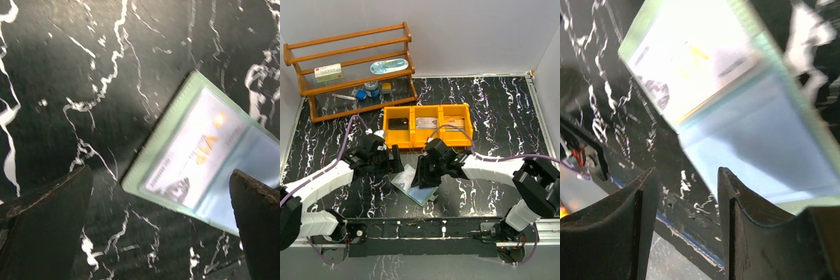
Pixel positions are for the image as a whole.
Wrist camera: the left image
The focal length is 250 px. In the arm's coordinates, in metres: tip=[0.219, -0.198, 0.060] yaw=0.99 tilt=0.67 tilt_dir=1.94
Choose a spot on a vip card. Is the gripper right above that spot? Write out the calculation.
Vip card: pixel (186, 157)
Where the gripper would land: (133, 147)
Error right in the picture ≈ 0.043 m
Error up in the picture ≈ -0.014 m
Picture right, in the arm's axes = (cos(yaw), sin(yaw)) = (cos(0.99), sin(0.99)) = (0.549, 0.836)
Picture up, in the arm's axes = (-sin(yaw), cos(yaw)) = (-0.836, 0.549)
Move = error right × picture right + error up × picture up = 0.043 × (0.549, 0.836) + (-0.014) × (-0.836, 0.549) = (0.035, 0.028) m
New position = tip + move = (0.219, -0.198) + (0.035, 0.028) = (0.254, -0.170) m
Length of the move = √(0.035² + 0.028²) = 0.045 m
Lined up (within 0.02 m)? 0.045 ≥ 0.02, so no
